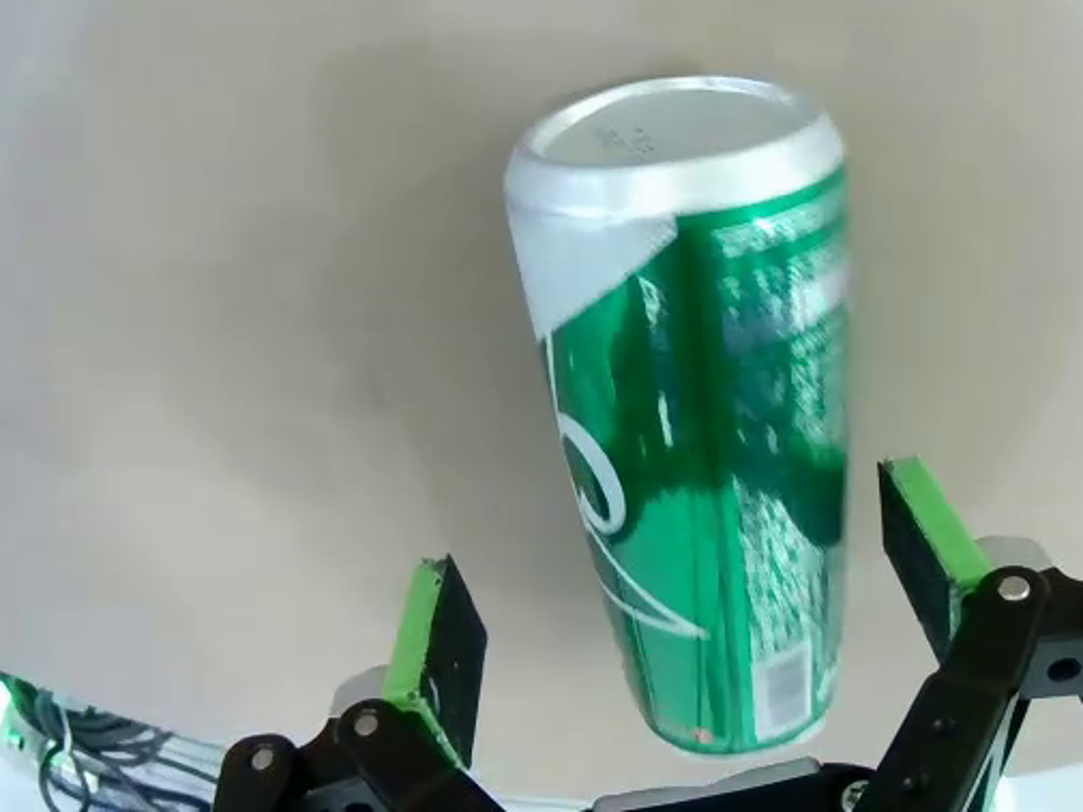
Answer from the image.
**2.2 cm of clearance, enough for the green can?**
no

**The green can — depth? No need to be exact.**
11 cm

